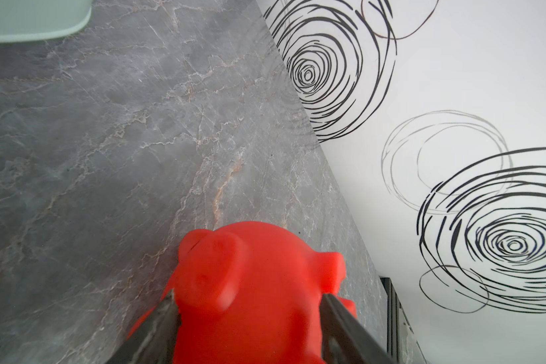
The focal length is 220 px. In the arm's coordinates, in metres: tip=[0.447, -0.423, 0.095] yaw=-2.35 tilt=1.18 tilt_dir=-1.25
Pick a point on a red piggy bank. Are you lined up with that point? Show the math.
Red piggy bank: pixel (250, 280)
Where the gripper would land if it went straight down: (247, 302)
Offset right in the picture ≈ 0.001 m
Offset up in the picture ≈ 0.008 m
Picture right, in the arm's axes = (cos(yaw), sin(yaw)) = (cos(-2.35), sin(-2.35)) = (-0.703, -0.711)
Picture up, in the arm's axes = (-sin(yaw), cos(yaw)) = (0.711, -0.703)
Move = offset right · picture right + offset up · picture up = 0.001 · (-0.703, -0.711) + 0.008 · (0.711, -0.703) = (0.005, -0.006) m
Target = tip + move = (0.447, -0.423) + (0.005, -0.006) = (0.452, -0.429) m
Distance to move = √(0.005² + (-0.006)²) = 0.008 m
Lined up (within 0.02 m)? 0.008 < 0.02, so yes
